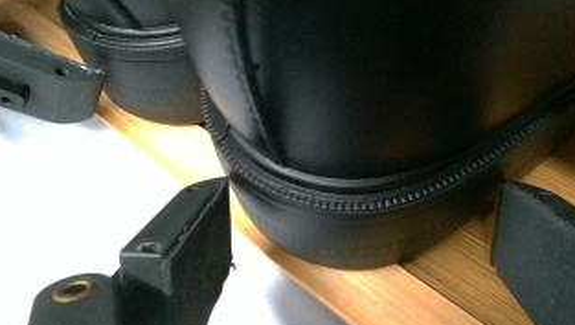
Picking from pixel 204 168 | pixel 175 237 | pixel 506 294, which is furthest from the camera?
pixel 204 168

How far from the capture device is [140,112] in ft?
0.475

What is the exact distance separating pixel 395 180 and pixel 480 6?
39mm

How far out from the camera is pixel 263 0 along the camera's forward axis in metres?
0.054

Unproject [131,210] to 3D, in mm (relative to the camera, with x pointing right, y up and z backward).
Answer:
(-53, -16, -139)

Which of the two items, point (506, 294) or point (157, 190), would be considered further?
point (157, 190)

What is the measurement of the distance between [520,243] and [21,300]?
5.66 inches

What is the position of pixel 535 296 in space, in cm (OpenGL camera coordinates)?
(4.9, -2.7, -7.4)

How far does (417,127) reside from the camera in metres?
0.071

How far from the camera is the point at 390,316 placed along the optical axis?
98 millimetres

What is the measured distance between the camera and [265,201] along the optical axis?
95 mm

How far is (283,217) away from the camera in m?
0.095

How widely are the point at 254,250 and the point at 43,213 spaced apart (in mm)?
79

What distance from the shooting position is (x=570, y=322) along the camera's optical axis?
0.064m

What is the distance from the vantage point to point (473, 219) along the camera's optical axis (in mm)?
111

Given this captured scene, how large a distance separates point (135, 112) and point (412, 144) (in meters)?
0.107

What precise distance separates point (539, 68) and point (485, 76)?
0.62 inches

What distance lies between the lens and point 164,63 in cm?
12.3

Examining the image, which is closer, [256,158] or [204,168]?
[256,158]

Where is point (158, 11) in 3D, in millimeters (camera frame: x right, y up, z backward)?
(-36, 43, -118)

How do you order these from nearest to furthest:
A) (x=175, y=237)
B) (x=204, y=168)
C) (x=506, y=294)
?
(x=175, y=237) < (x=506, y=294) < (x=204, y=168)

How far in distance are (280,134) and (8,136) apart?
0.143 m
